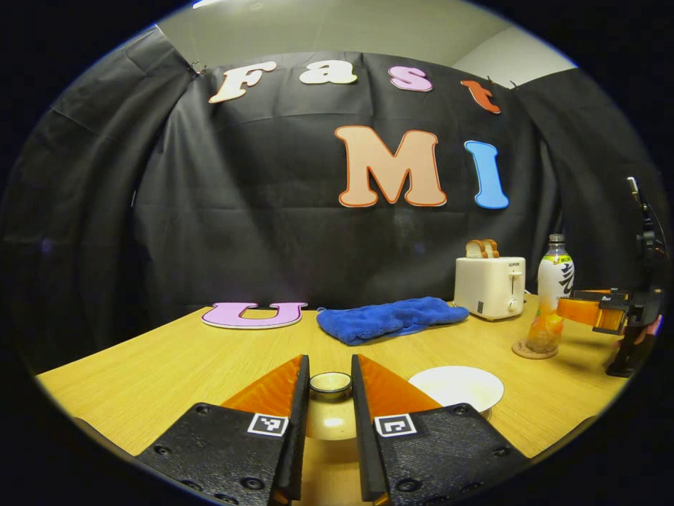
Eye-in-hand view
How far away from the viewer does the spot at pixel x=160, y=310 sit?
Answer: The depth is 615 millimetres.
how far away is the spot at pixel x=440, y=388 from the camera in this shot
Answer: Close to 184 millimetres.
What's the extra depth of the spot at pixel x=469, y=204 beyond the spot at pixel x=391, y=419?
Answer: By about 622 millimetres.
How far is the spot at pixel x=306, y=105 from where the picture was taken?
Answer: It's roughly 659 millimetres from the lens.
